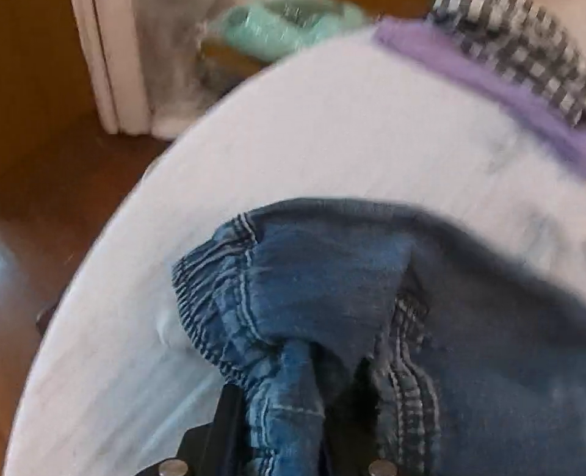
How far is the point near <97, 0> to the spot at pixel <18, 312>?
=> 92.1 centimetres.
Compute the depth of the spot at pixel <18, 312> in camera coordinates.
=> 86.1 centimetres.
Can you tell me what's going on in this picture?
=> A piece of blue denim clothing is bunched up at a dark gripper over a white-covered surface, with purple and black-and-white checked fabric in the background.
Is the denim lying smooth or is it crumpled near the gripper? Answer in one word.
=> Crumpled
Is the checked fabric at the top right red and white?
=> No, it's black and white.
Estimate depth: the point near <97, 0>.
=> 80.9 centimetres.
